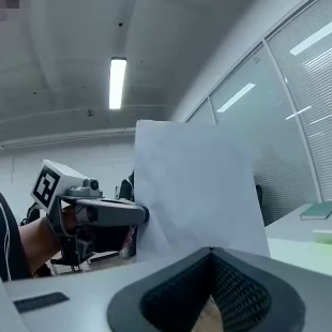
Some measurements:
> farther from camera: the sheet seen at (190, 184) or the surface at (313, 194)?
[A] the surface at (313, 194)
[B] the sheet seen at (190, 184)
A
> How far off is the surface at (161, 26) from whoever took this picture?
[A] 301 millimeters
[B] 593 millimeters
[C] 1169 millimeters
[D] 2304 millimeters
D
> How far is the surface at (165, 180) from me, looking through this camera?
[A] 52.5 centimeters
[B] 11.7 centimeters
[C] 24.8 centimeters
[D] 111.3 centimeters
C
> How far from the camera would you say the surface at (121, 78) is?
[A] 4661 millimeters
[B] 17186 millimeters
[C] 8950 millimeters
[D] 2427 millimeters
D
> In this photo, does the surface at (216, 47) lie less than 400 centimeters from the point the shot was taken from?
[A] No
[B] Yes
B
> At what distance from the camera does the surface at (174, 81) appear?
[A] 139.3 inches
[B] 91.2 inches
A
